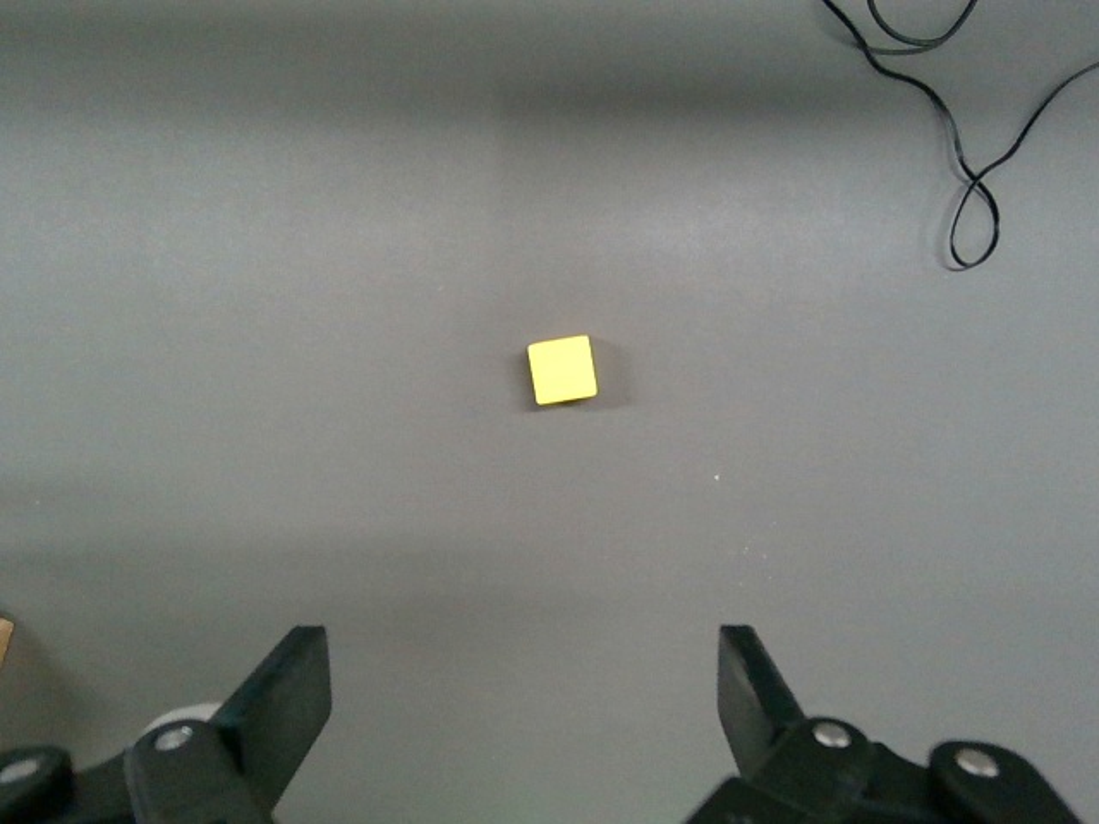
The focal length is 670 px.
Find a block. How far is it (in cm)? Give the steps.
Pixel: (562, 364)
Edge pixels: (557, 338), (568, 401)
Size in pixels = √((568 - 557)² + (401 - 338)²) = 64 px
Actual size ≈ 5.2 cm
Depth = focal length × actual size / size in pixels = 670 × 5.2 / 64 = 54.4 cm
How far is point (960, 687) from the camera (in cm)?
60.9
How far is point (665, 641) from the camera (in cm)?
62.0
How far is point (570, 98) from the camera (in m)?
0.566
